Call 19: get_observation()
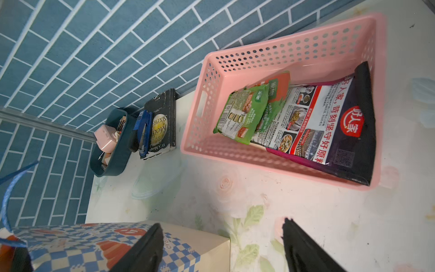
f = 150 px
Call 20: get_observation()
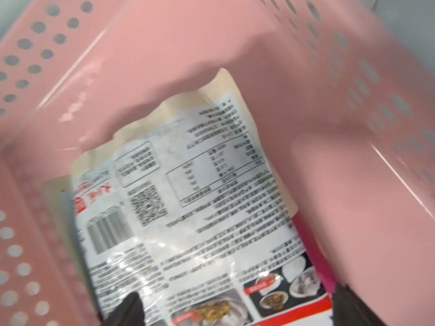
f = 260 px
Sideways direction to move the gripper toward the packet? left
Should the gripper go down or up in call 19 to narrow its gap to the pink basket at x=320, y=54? up
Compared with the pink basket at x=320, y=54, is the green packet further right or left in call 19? left
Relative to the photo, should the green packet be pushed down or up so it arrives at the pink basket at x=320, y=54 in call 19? up
